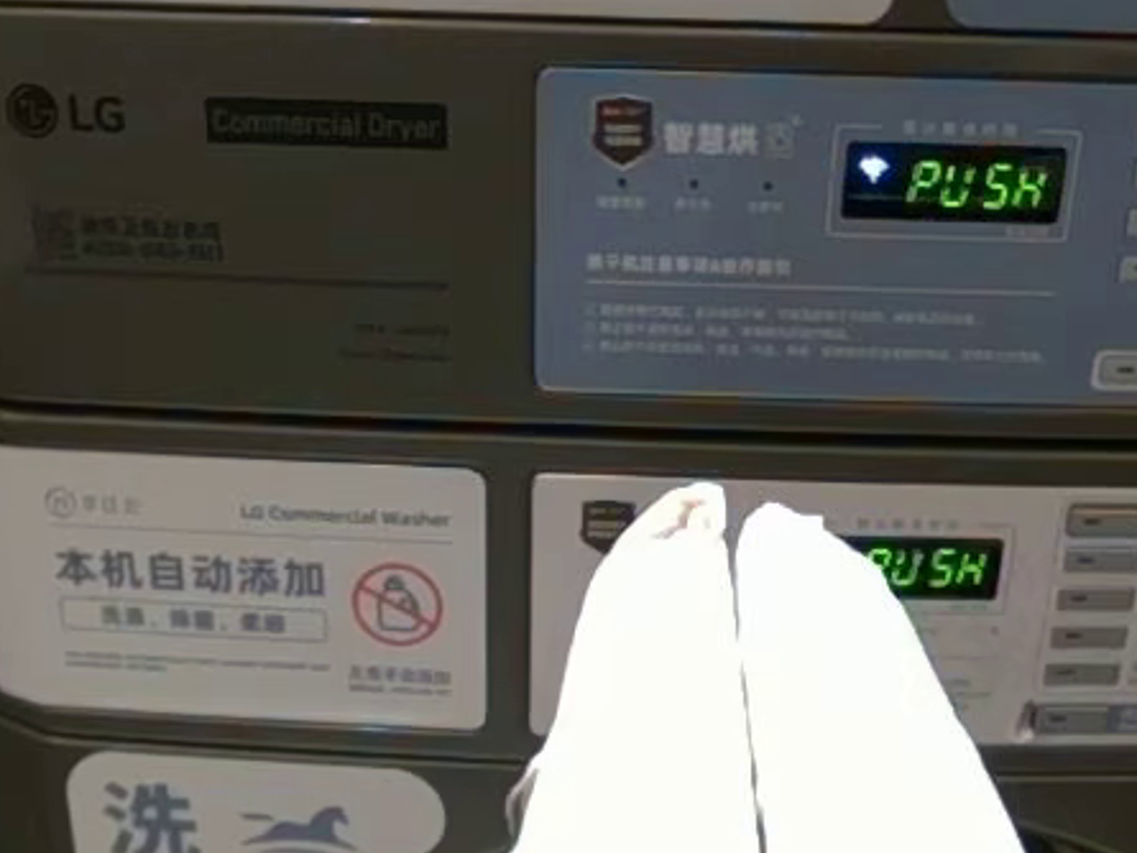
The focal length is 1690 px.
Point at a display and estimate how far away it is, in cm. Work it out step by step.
Position in the image: (921, 182)
Edge pixels: (845, 179), (1067, 187)
Size in pixels = √((1067 − 845)² + (187 − 179)²) = 222 px
Physical size ≈ 7.1 cm
Distance from the camera = focal length × physical size ÷ size in pixels = 1690 × 7.1 ÷ 222 = 54.0 cm
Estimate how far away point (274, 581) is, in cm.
61.2
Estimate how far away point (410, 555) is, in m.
0.603
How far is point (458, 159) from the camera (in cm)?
53.6
